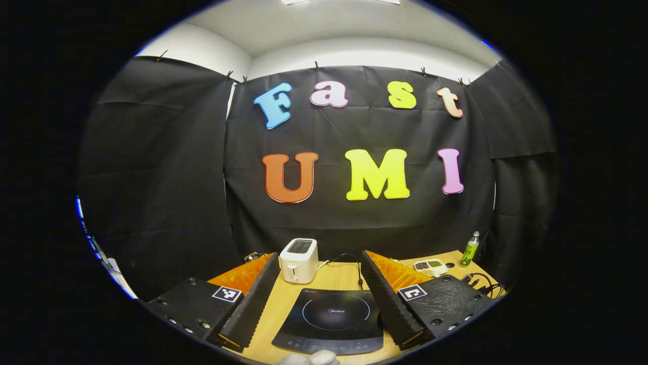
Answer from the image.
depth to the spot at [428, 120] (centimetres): 70.6
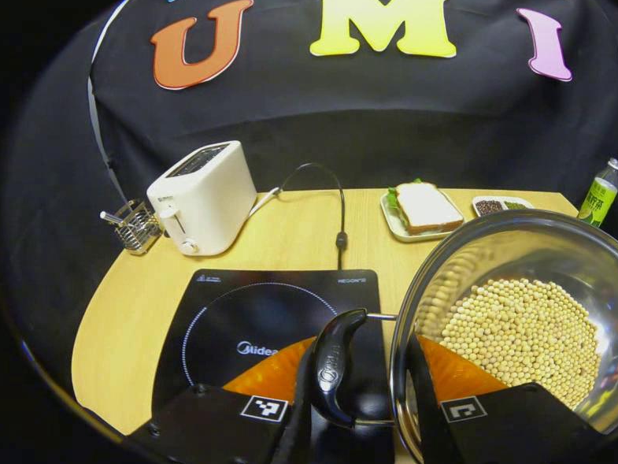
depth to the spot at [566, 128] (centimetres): 34.6
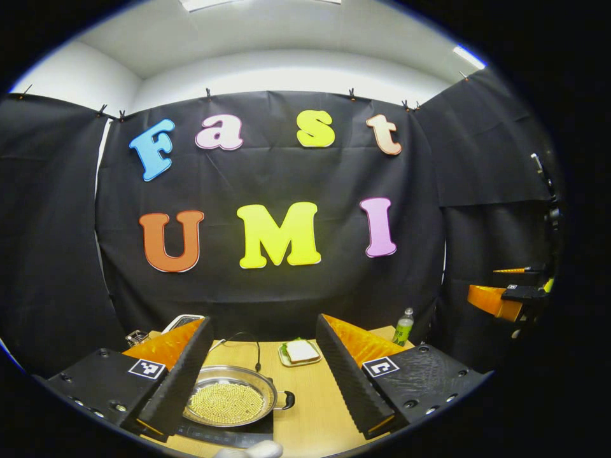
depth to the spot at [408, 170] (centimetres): 89.9
